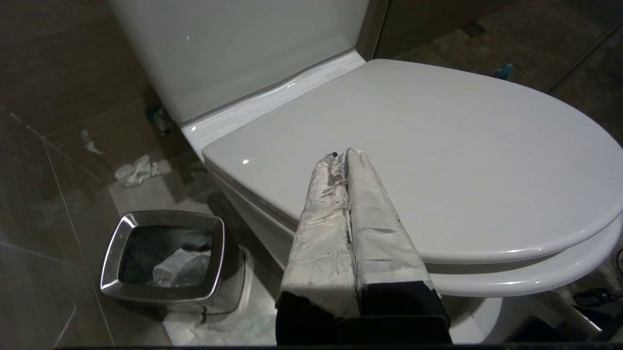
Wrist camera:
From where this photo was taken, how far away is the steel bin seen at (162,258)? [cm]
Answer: 75.7 cm
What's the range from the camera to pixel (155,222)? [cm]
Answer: 65.4 cm
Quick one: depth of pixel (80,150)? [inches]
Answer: 32.2 in
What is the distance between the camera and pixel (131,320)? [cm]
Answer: 66.9 cm
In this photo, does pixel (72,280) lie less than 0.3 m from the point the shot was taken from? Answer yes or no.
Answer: no
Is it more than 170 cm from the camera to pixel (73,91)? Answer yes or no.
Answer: no
